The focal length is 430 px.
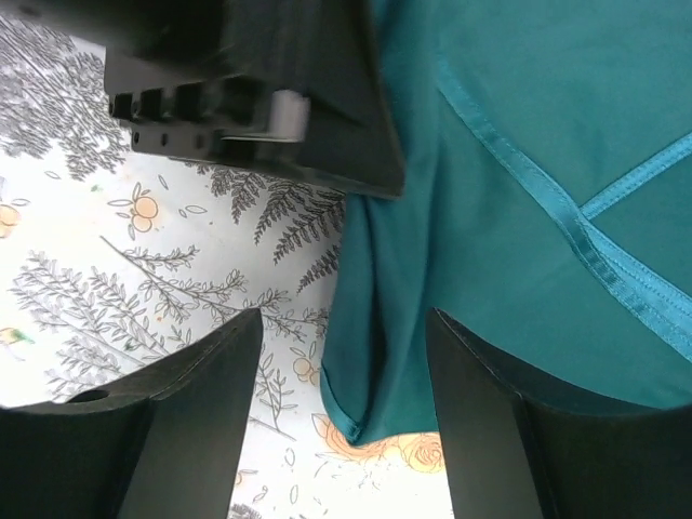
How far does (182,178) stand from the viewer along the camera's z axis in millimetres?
187

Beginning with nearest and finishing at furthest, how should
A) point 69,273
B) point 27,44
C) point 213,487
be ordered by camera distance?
point 213,487, point 27,44, point 69,273

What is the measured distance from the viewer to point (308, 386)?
217 mm

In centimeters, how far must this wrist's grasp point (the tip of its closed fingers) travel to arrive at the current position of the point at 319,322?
6.1

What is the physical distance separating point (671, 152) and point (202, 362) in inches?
8.81

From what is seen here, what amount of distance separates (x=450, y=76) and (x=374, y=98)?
2.37 inches

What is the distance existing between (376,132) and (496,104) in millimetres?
73

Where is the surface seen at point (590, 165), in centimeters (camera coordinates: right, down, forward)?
(11.4, -4.6, 19.7)

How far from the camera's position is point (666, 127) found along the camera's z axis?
193mm

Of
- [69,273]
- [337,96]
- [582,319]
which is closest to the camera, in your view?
[337,96]

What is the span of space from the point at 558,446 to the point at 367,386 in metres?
0.150

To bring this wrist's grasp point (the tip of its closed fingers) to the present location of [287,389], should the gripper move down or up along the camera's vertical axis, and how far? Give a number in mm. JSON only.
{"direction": "down", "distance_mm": 45}

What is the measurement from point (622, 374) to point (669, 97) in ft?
0.460

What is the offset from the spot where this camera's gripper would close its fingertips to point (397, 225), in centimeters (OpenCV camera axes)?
(2.3, -3.6, 3.4)

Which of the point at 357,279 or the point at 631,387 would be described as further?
the point at 631,387

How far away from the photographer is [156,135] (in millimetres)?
112

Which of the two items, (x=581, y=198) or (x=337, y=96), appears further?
(x=581, y=198)

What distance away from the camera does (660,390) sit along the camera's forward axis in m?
0.230

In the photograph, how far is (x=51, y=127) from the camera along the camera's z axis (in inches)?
7.01

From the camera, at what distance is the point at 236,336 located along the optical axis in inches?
4.61

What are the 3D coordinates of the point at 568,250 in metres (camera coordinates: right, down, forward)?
(0.109, -0.007, 0.207)

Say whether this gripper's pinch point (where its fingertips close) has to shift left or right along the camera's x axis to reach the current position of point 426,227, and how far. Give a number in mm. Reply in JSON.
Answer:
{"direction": "right", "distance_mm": 37}

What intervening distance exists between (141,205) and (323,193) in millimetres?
82

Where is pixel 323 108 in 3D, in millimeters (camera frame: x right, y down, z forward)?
(-7, -46, 125)

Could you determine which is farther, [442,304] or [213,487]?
[442,304]

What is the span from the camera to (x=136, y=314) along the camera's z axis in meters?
0.202

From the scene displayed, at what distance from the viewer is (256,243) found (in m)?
0.197
